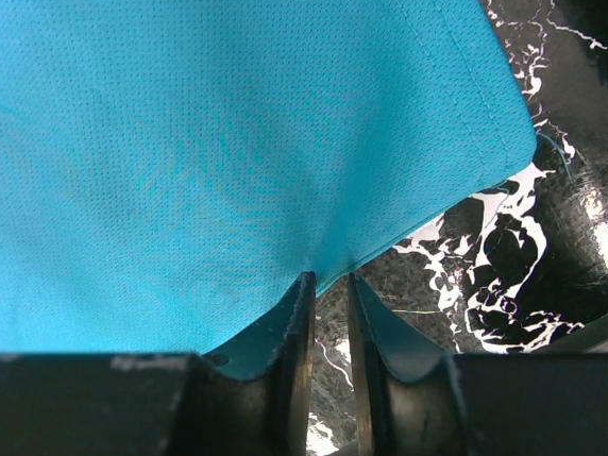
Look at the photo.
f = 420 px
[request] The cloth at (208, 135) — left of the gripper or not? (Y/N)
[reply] Y
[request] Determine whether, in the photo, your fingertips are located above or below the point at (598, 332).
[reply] above
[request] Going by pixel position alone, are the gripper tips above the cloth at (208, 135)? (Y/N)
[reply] N
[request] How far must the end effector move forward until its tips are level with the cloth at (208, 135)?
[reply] 22 mm
